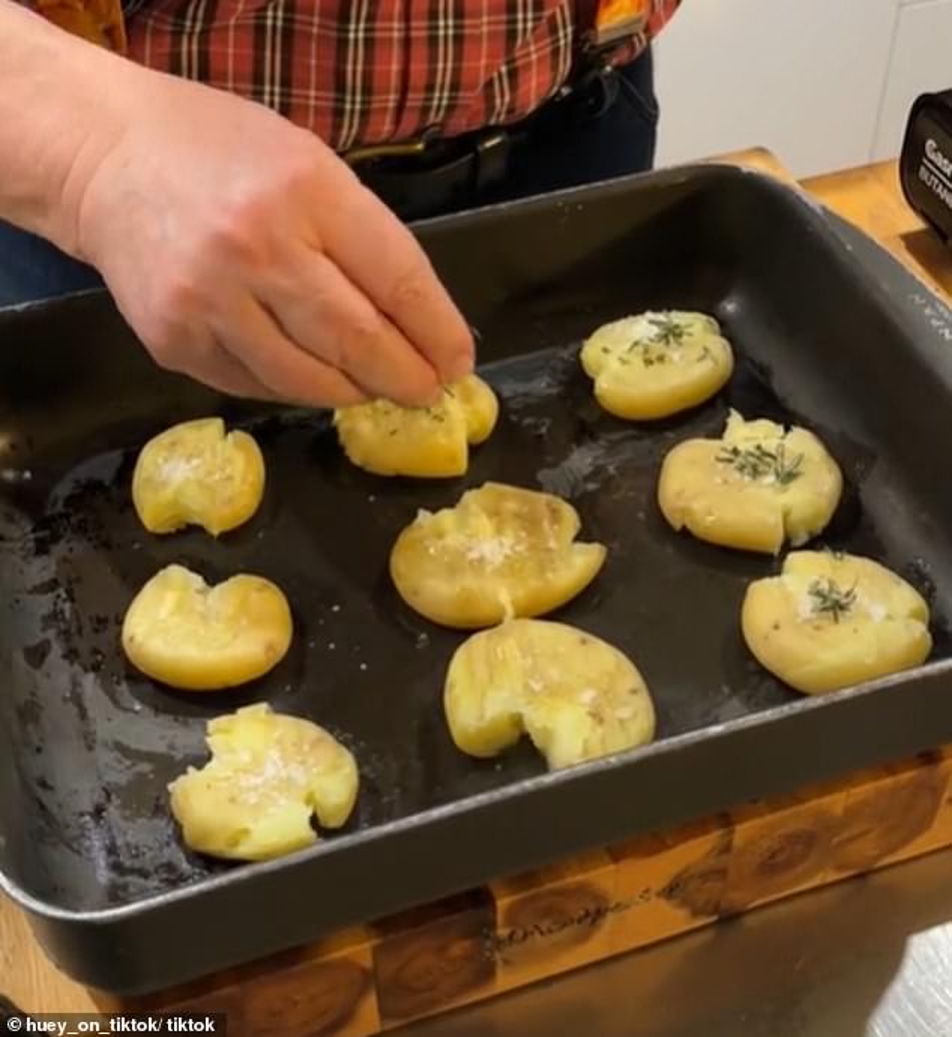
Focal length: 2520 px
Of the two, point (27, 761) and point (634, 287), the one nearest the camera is point (27, 761).
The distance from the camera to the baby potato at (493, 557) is 814 millimeters.
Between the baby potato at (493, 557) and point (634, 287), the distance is 151 millimeters.
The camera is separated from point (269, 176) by 691 millimeters.
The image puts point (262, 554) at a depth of 834 millimeters.
